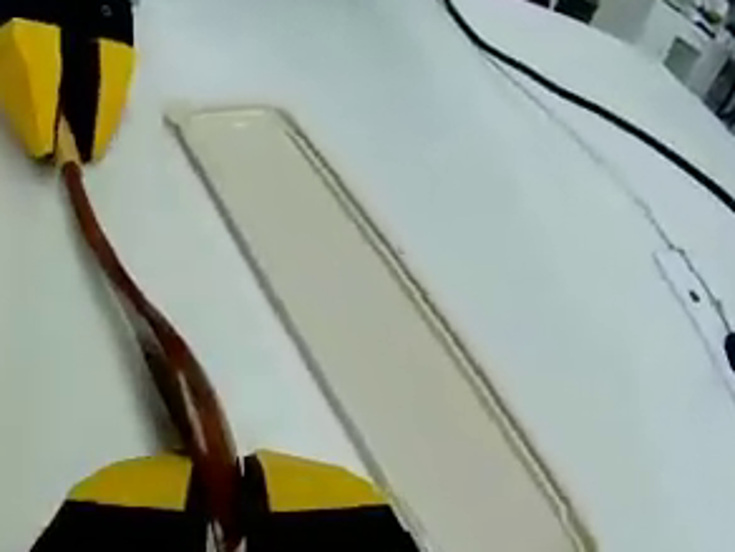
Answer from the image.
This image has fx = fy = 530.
How much distance separates the camera from the wooden spoon @ [149, 341]? Roughly is fine. Use a full sentence. The distance from the camera to the wooden spoon @ [149, 341] is 14 centimeters.
In terms of distance from the camera, does the white table @ [640, 366] exceed the surface at [625, 437]? Return a boolean. true
Estimate how far from the lens the empty tray @ [376, 341] is. Roughly is fine. Use a full sentence. The camera's distance to the empty tray @ [376, 341] comes out to 18 centimeters.
Now find how far the wooden spoon @ [149, 341] is from the empty tray @ [376, 341]. Roughly is fine. Use a full sentence. Between the empty tray @ [376, 341] and the wooden spoon @ [149, 341], the distance is 7 centimeters.
what is distance of the surface at [333, 407] to the camera
Roughly is fine. Use a full sentence. Along the camera's viewing axis, the surface at [333, 407] is 15 centimeters out.
What depth does the camera see the surface at [139, 31] at? Roughly is fine. Use a full sentence. The camera is separated from the surface at [139, 31] by 25 centimeters.
Determine whether the surface at [89, 248] or the surface at [164, 46] is closer to the camera. Use a full sentence. Comparing how far the surface at [89, 248] and the surface at [164, 46] are from the camera, the nearer is the surface at [89, 248].
Estimate depth: the surface at [658, 195]. Roughly is fine. Use a full sentence. Relative to the camera, the surface at [658, 195] sits at a depth of 37 centimeters.
